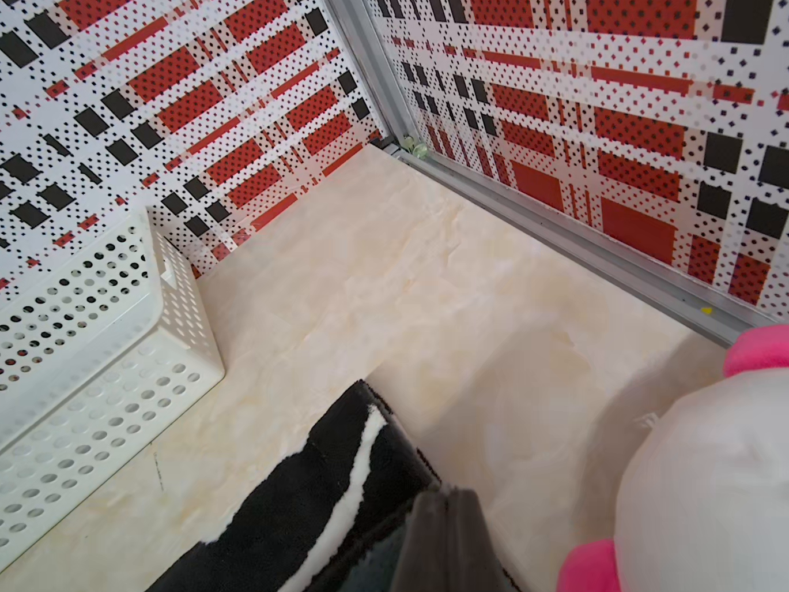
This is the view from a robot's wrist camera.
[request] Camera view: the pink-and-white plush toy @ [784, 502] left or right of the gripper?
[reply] right
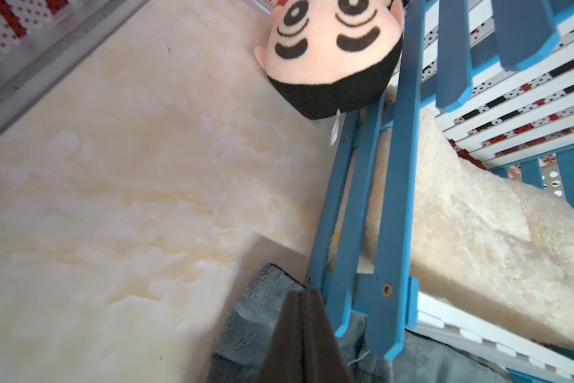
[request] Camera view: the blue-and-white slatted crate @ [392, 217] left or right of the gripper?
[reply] right
